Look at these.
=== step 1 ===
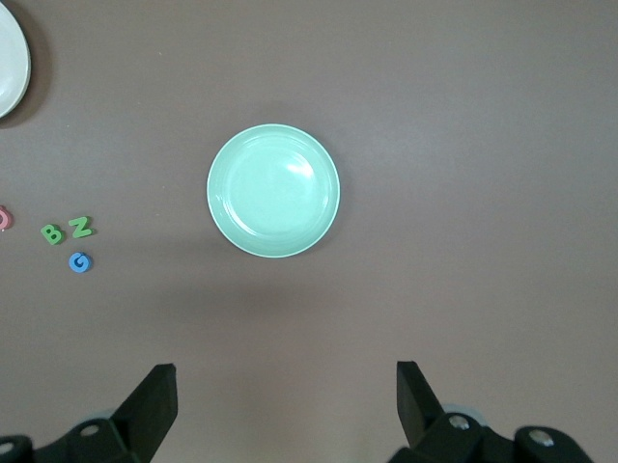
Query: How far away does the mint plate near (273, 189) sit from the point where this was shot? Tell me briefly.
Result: Roughly 0.576 meters.
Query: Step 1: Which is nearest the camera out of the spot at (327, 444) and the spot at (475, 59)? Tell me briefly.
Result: The spot at (475, 59) is closest.
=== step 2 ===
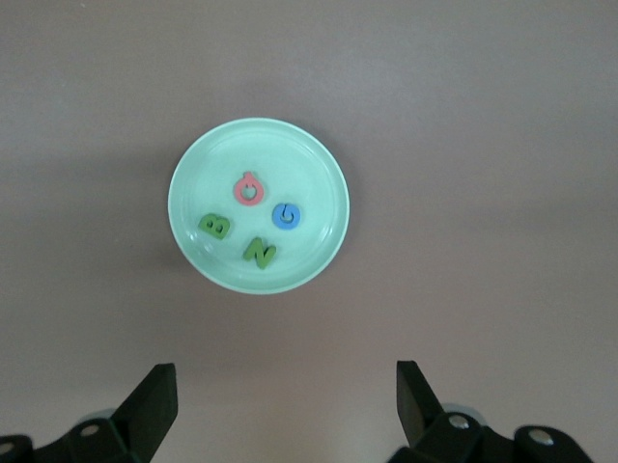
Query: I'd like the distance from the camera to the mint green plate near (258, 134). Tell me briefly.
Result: Looks like 0.406 meters.
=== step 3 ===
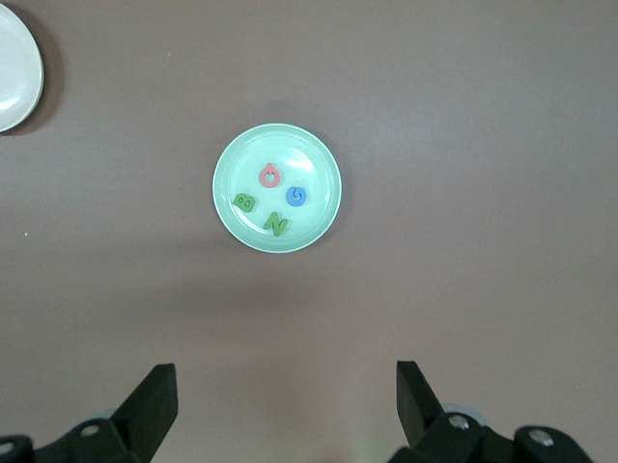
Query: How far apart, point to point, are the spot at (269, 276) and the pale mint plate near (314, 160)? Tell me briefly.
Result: Looks like 0.204 meters.
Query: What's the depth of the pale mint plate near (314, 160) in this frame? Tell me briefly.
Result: Maybe 0.586 meters.
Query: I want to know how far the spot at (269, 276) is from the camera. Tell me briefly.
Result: Roughly 0.620 meters from the viewpoint.
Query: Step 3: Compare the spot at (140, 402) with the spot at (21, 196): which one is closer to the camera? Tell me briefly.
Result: Closer: the spot at (140, 402)
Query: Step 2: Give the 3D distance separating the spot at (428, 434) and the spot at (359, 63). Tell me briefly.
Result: Around 0.381 meters.
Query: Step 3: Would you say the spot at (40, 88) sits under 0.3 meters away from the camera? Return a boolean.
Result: False
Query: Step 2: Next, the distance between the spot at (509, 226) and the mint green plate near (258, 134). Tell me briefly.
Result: roughly 0.324 meters
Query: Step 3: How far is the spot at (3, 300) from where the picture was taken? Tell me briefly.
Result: It's about 0.638 meters away.
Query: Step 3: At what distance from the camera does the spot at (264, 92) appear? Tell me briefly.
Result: Roughly 0.578 meters.
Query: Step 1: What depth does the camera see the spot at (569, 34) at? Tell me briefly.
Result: 0.539 meters, roughly.
